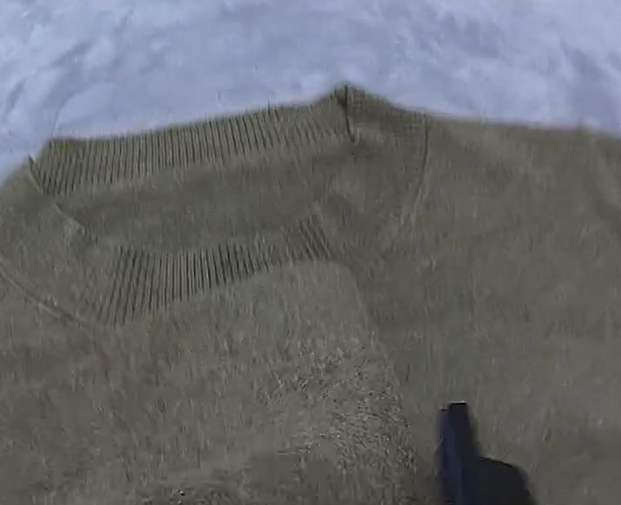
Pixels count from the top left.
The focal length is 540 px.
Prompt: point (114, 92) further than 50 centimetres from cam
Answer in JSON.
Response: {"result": false}

